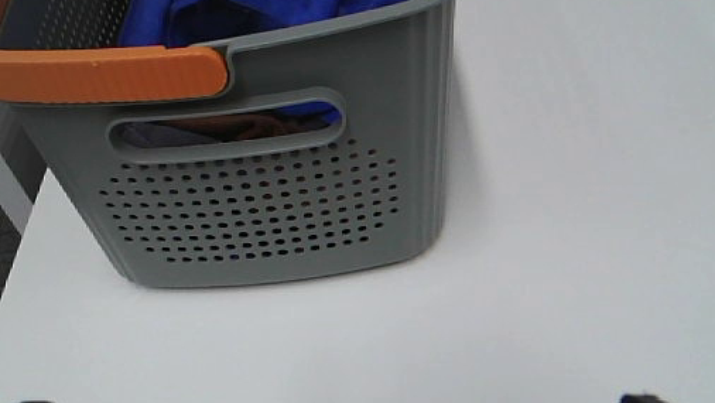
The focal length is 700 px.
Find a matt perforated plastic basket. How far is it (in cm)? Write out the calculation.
Location: (341, 197)
Endpoints: (23, 121), (445, 121)
Size in the image = 445 − 23 = 422 px
Real size ≈ 22.1 cm
Depth = focal length × real size / size in the image = 700 × 22.1 / 422 = 36.7 cm
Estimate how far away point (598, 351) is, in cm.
40.8
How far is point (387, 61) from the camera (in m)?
0.331
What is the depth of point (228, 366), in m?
0.429
